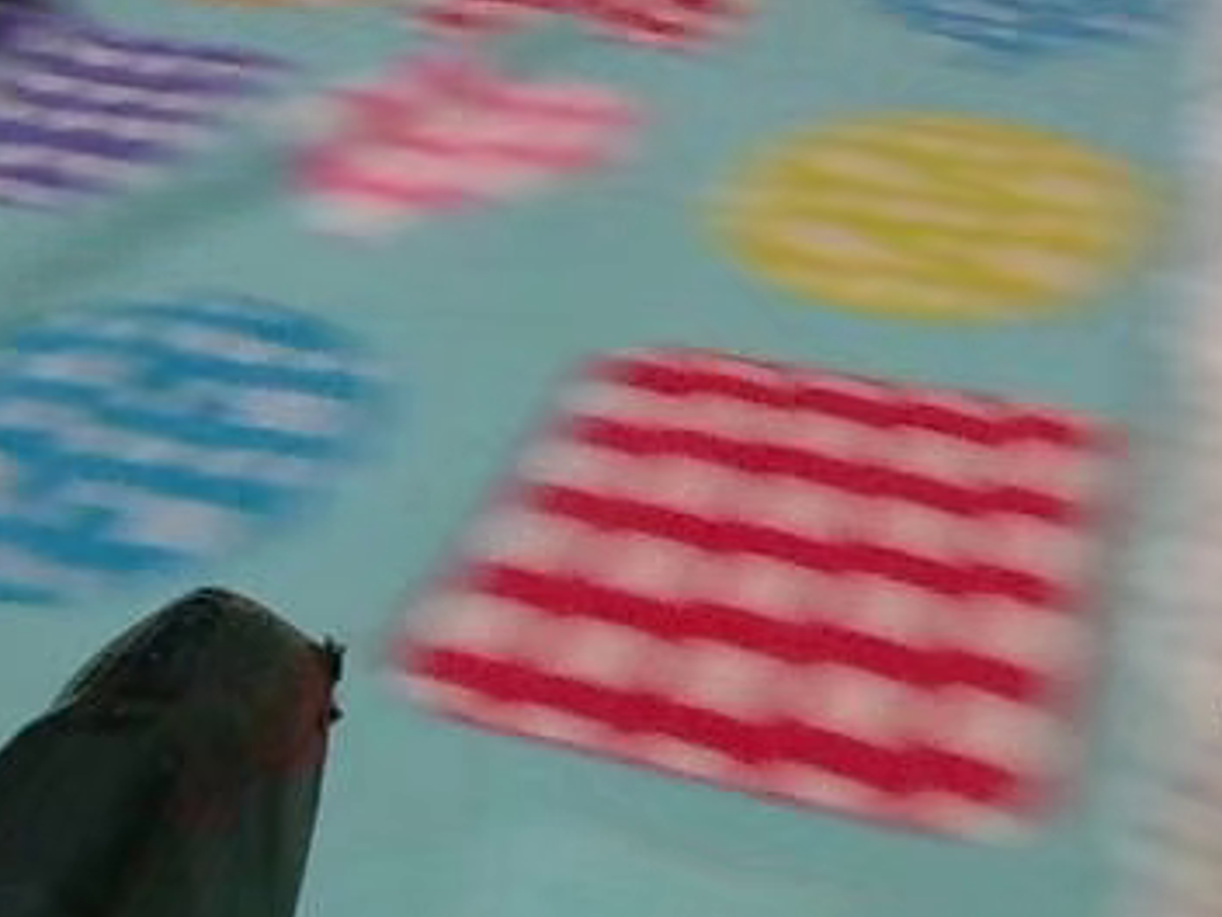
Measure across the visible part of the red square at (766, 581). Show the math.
Physical size: about 13.2 cm
Edges: (472, 532), (1092, 636)
Size in pixels = sqrt((1092 - 472)^2 + (636 - 532)^2) = 629 px
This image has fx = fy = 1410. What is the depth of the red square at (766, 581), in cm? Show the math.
Depth = focal length * physical size / size in pixels = 1410 * 13.2 / 629 = 29.6 cm
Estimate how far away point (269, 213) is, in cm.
42.7
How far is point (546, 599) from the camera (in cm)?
29.1
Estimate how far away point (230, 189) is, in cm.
44.2
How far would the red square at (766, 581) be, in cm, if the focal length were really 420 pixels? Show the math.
Depth = focal length * physical size / size in pixels = 420 * 13.2 / 629 = 8.8 cm
